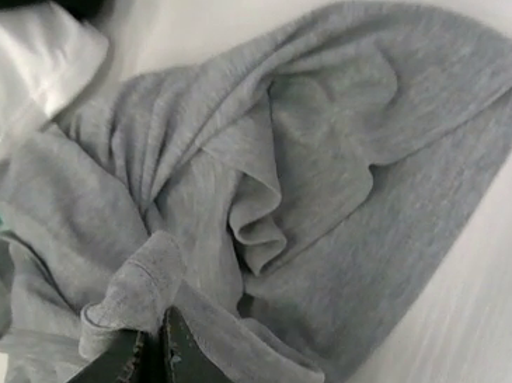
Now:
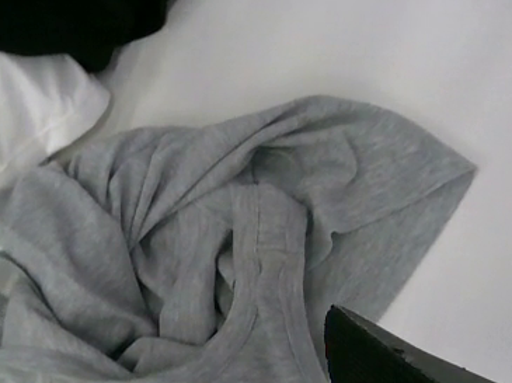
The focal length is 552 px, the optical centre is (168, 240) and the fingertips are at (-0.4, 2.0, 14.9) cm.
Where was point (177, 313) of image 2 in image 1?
[198, 280]
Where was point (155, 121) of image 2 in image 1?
[160, 63]
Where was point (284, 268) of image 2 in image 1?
[316, 215]
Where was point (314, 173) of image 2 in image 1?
[344, 97]
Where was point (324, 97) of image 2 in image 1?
[348, 2]
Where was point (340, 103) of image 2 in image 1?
[367, 6]
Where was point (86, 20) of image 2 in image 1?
out of view
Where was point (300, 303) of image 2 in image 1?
[341, 254]
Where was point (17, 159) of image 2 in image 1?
[15, 127]
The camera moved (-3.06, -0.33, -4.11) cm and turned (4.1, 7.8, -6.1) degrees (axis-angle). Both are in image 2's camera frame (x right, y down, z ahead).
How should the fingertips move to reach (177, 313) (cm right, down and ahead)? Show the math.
In image 1: (198, 280)
Lens distortion: small
With the camera's turn undone = (198, 280) rotated by (-4.1, -7.8, 6.1) degrees = (116, 319)
Disparity in x = 116 - 177 = -61 px
Pixels from centre = 116 - 168 = -52 px
Depth = (focal length · move right - pixels from centre · move ahead) / disparity = (552 · (-3.06) - (-52) · (-4.11)) / (-61) = (-1689.12 - 213.72) / (-61) = -1902.84 / (-61) = 31.2 cm
Right of the camera = (x - centre x) · depth / focal length = (177 - 168) · 31.2 / 552 = 0.5 cm
Down from the camera = (y - centre y) · depth / focal length = (313 - 240) · 31.2 / 552 = 4.1 cm
Offset = (right, down, depth) - fingertips = (0.5, 4.1, 31.2) - (-0.4, 2.0, 14.9) = (0.9, 2.1, 16.3) cm
Between the fingers? no
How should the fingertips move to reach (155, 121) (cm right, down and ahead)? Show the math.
In image 1: (160, 63)
Lens distortion: small
With the camera's turn undone = (160, 63) rotated by (-4.1, -7.8, 6.1) degrees = (102, 100)
Disparity in x = 102 - 155 = -53 px
Pixels from centre = 102 - 168 = -66 px
Depth = (focal length · move right - pixels from centre · move ahead) / disparity = (552 · (-3.06) - (-66) · (-4.11)) / (-53) = (-1689.12 - 271.26) / (-53) = -1960.38 / (-53) = 37.0 cm
Right of the camera = (x - centre x) · depth / focal length = (155 - 168) · 37.0 / 552 = -0.9 cm
Down from the camera = (y - centre y) · depth / focal length = (121 - 240) · 37.0 / 552 = -8.0 cm
Offset = (right, down, depth) - fingertips = (-0.9, -8.0, 37.0) - (-0.4, 2.0, 14.9) = (-0.5, -10.0, 22.1) cm
Between the fingers? no
